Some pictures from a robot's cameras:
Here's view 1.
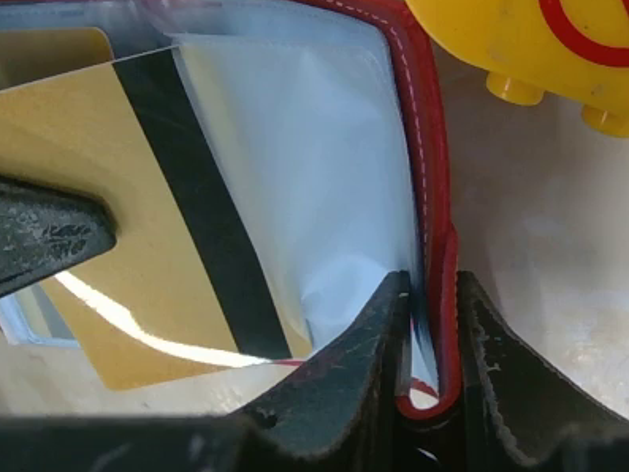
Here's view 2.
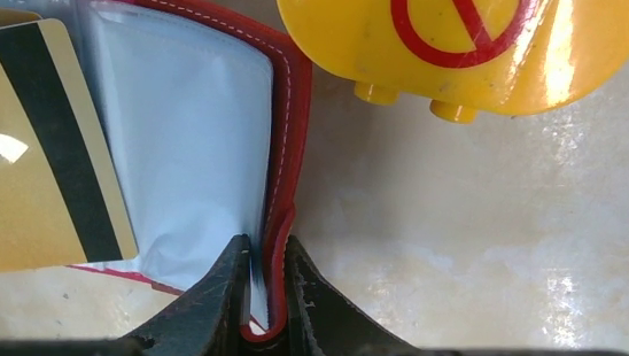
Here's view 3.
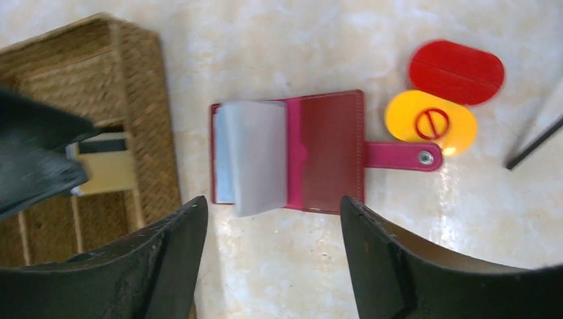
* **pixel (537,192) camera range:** 216 millimetres
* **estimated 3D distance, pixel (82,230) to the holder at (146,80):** 168 millimetres
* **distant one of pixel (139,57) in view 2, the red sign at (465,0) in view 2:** pixel (139,57) in view 2
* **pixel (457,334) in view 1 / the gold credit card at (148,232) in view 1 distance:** 79 millimetres
